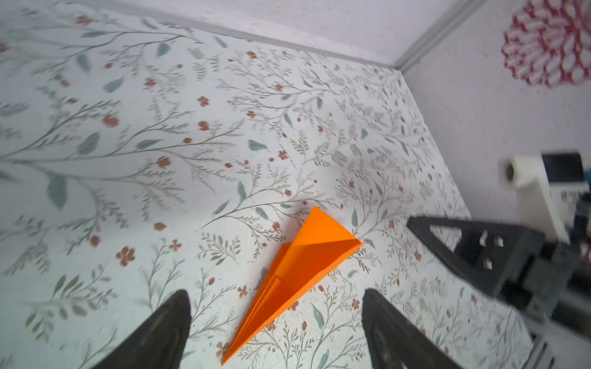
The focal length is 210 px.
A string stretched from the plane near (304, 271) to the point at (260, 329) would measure 76 mm.
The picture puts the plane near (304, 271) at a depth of 256 mm.
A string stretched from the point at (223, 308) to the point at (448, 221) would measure 253 mm.
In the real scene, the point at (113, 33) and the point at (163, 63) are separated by 70 mm, point to point.
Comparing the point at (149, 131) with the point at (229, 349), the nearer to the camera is the point at (229, 349).
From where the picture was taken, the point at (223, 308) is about 233 mm away.
